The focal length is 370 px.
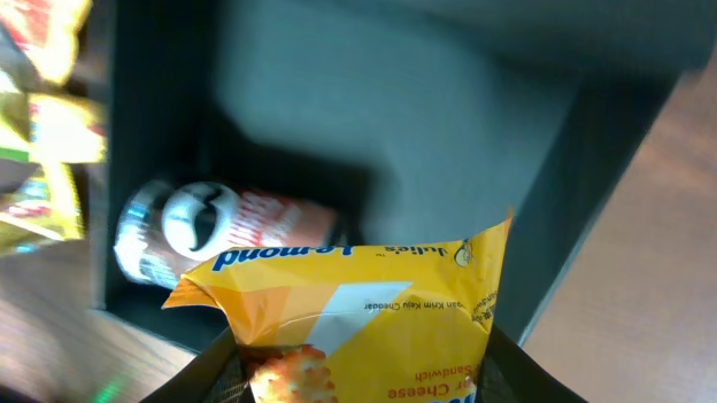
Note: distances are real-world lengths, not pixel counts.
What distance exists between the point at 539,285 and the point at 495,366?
97 mm

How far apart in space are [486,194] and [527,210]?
2.3cm

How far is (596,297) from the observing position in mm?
210

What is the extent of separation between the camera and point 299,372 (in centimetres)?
7.1

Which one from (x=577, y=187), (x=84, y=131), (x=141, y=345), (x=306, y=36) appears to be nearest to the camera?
(x=577, y=187)

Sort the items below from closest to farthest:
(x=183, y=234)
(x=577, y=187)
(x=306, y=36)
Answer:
(x=577, y=187)
(x=183, y=234)
(x=306, y=36)

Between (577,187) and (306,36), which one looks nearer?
(577,187)

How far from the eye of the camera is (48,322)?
1.087ft

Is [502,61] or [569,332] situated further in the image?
[569,332]

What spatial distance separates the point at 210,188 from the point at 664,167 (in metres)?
0.228

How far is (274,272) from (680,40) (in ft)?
0.666

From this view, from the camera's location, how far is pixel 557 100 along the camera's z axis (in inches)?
7.17

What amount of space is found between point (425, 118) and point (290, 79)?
79 millimetres

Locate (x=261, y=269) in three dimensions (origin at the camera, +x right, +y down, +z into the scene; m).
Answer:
(-0.020, 0.014, 0.076)

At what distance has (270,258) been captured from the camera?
0.255ft

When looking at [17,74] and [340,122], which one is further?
[17,74]

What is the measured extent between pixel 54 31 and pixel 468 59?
0.764 feet

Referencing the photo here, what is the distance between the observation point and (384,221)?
223 millimetres

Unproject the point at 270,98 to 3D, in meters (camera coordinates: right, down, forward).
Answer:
(-0.051, -0.060, 0.216)

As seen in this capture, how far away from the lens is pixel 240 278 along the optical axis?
0.245 feet

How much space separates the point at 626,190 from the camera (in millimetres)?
190

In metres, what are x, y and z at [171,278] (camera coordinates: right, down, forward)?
(-0.094, 0.039, 0.186)

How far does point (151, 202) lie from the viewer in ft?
0.613
